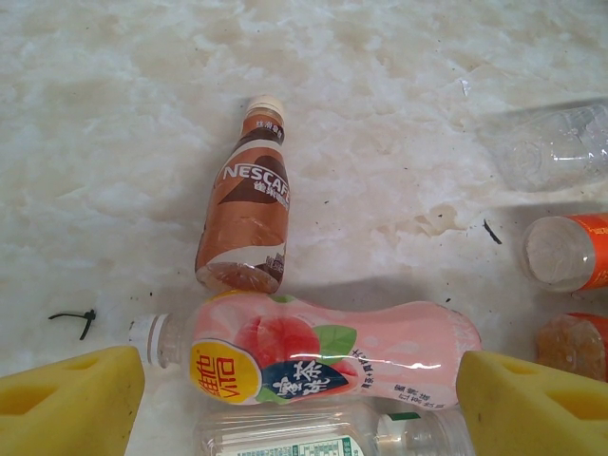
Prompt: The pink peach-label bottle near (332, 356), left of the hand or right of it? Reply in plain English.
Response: That's right.

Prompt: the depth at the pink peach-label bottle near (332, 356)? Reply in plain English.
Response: It's 20.4 centimeters away.

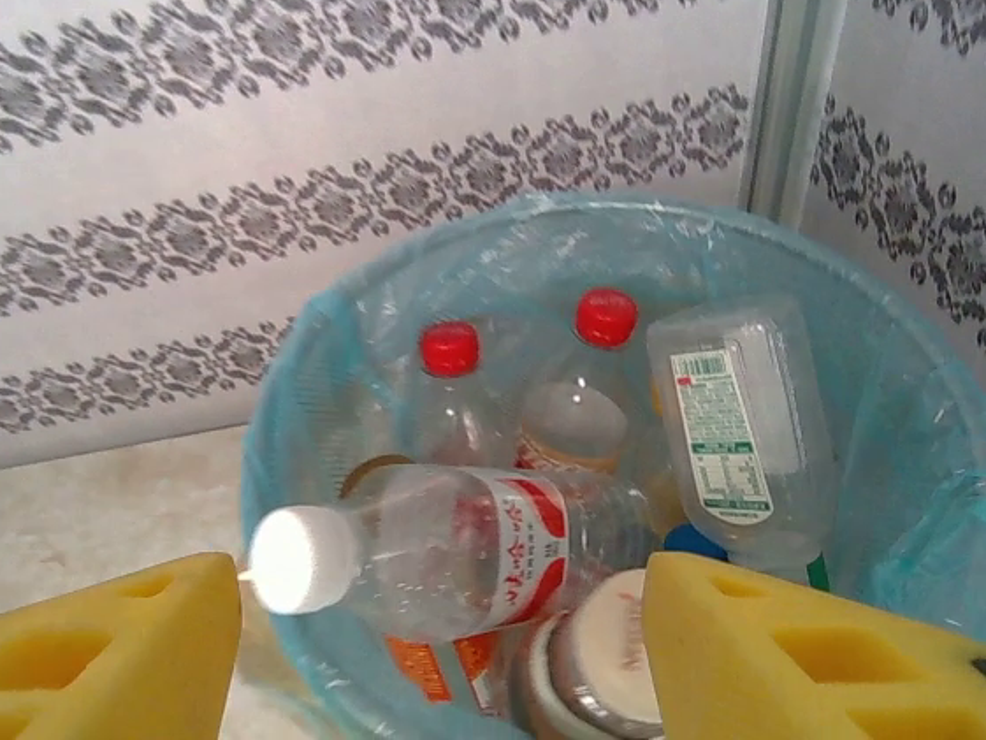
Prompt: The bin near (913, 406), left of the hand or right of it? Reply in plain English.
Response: That's right.

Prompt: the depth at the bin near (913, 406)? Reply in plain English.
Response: It's 24.4 centimeters away.

